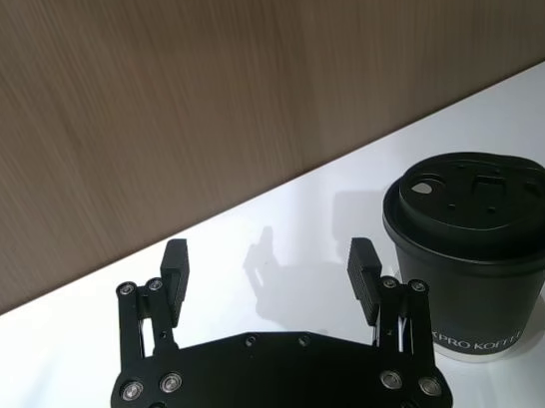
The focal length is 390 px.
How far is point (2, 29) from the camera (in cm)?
27.8
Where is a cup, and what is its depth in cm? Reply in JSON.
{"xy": [478, 223], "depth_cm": 17.9}
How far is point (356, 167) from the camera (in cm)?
43.5
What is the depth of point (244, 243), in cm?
36.7
